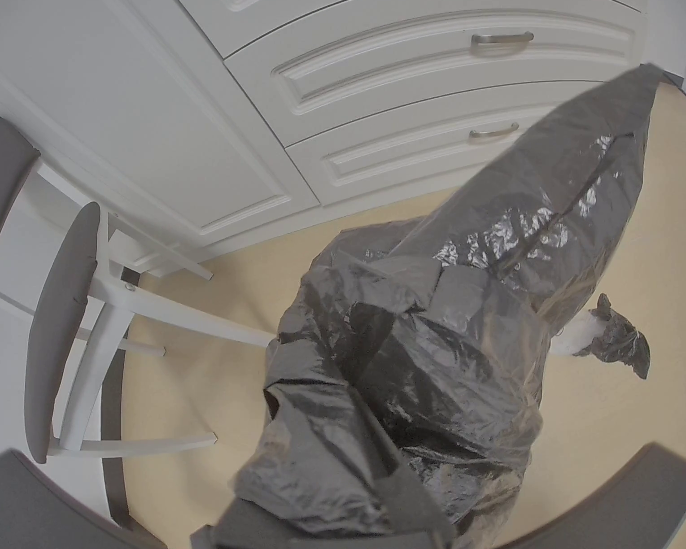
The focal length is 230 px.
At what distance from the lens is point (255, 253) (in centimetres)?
67.0

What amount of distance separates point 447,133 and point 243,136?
1.237 ft

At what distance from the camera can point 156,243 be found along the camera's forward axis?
51.6 centimetres

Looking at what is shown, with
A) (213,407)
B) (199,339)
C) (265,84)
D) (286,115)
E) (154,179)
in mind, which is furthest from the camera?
(199,339)

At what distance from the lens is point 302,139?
14.65 inches

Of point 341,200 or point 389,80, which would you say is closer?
point 389,80

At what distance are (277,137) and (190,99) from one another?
161mm

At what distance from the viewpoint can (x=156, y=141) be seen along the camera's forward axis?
0.306 metres

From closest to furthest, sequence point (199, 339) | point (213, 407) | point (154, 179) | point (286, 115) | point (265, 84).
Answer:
point (265, 84) < point (286, 115) < point (154, 179) < point (213, 407) < point (199, 339)

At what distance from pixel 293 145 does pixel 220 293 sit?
1.648 ft

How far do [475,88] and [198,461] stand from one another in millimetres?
1057

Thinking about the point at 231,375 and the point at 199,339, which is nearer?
the point at 231,375

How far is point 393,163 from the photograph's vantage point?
450mm

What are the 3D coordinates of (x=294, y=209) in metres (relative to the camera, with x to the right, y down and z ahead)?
(-0.118, -0.158, 0.547)

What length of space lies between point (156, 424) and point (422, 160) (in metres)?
1.092

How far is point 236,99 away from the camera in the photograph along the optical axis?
0.282 meters

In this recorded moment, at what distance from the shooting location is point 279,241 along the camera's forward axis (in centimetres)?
65.7

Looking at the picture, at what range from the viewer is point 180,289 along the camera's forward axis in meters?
0.737

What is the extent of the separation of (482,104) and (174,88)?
0.510 m

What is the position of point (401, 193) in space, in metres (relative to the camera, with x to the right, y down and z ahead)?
(0.143, -0.195, 0.541)

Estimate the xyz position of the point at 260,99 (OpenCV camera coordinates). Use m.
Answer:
(-0.123, -0.269, 0.290)

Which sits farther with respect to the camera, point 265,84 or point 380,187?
point 380,187

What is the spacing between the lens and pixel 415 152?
1.396 ft
